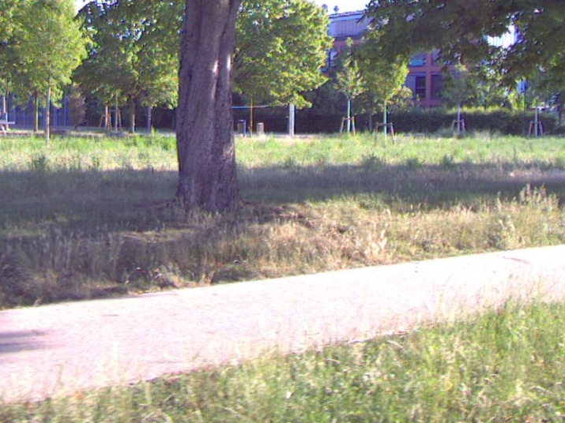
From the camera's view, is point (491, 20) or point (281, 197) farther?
point (491, 20)

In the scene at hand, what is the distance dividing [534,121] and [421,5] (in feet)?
152

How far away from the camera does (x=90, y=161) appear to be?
16.1 metres

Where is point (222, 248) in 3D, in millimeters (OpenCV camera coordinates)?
(-599, 347, 7743)

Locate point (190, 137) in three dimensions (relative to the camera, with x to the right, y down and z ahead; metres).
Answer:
(-1.06, -0.82, 9.09)

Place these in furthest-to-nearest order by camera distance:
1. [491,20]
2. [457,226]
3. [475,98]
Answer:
1. [475,98]
2. [491,20]
3. [457,226]

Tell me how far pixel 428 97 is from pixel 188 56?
74.4 metres

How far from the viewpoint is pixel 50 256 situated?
21.9 feet

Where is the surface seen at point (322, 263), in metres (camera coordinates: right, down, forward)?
(0.35, 0.46, 7.78)

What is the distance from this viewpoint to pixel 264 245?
776cm

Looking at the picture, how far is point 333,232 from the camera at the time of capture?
29.0 ft

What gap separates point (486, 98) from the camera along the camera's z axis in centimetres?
7262

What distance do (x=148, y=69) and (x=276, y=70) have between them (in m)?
13.5

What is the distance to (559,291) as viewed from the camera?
6694mm

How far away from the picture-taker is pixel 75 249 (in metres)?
6.89

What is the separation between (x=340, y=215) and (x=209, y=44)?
2470mm

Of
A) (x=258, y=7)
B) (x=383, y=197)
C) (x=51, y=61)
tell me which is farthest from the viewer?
(x=258, y=7)

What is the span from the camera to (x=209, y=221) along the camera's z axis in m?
8.56

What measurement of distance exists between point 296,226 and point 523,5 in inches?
307

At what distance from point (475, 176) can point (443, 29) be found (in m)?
3.91

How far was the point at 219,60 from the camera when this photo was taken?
30.1 ft

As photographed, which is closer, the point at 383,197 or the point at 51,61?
the point at 383,197

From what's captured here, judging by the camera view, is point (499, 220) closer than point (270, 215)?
No
